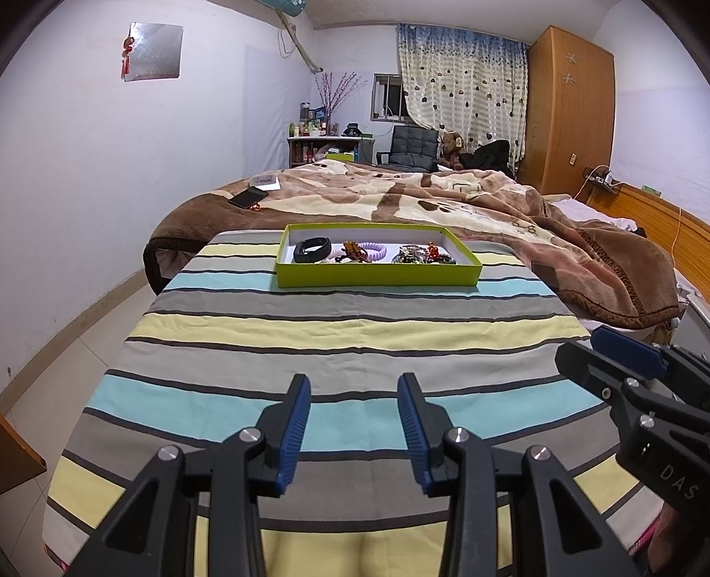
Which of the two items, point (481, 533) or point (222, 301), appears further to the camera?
point (222, 301)

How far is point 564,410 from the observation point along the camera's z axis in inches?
7.44

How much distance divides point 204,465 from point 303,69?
3.157m

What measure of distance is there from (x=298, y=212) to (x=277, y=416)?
834mm

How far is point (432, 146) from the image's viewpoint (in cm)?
229.4

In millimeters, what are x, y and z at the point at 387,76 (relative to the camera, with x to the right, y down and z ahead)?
(328, -2137, 2228)

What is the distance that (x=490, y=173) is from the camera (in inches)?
53.72

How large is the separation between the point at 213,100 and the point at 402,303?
1937mm

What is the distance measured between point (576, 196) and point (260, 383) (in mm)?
2184

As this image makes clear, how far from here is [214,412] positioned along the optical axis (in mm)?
181

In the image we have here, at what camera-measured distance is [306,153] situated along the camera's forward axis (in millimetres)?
2528

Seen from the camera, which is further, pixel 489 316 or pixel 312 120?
pixel 312 120

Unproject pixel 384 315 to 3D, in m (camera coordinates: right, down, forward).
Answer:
(0.032, 0.029, 0.304)

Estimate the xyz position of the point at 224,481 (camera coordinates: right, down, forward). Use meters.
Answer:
(-0.033, 0.047, 0.053)

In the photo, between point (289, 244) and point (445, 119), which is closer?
point (289, 244)

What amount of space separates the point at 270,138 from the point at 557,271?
2334 millimetres

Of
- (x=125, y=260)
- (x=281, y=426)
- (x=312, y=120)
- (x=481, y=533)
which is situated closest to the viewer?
(x=481, y=533)

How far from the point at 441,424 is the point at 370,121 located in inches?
117.54

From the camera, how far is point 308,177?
118.0cm

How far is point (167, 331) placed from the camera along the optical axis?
25.4cm

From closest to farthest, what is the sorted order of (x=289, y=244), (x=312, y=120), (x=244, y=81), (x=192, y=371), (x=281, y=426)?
(x=281, y=426)
(x=192, y=371)
(x=289, y=244)
(x=244, y=81)
(x=312, y=120)

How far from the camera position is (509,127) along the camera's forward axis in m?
2.027

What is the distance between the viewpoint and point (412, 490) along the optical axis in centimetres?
14.1
